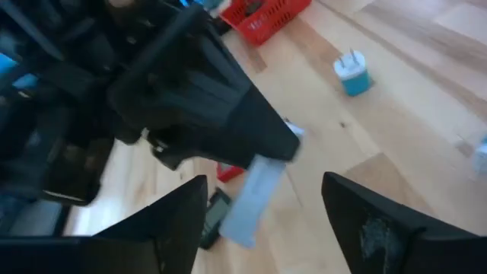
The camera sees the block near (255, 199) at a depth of 12.4 cm.
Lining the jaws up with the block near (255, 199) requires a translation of 0.5 cm left and 1.6 cm down.
